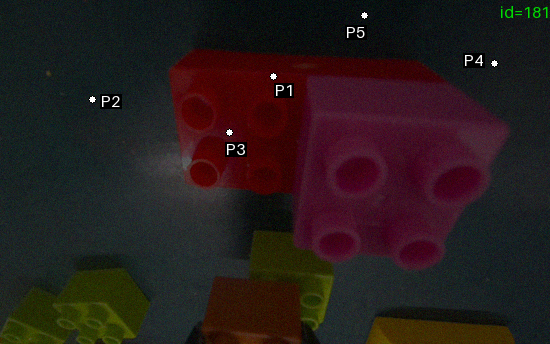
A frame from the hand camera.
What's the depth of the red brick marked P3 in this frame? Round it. 3 in
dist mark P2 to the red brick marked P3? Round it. 2 in
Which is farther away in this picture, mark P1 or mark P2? mark P2
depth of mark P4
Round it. 3 in
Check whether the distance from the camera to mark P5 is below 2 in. no
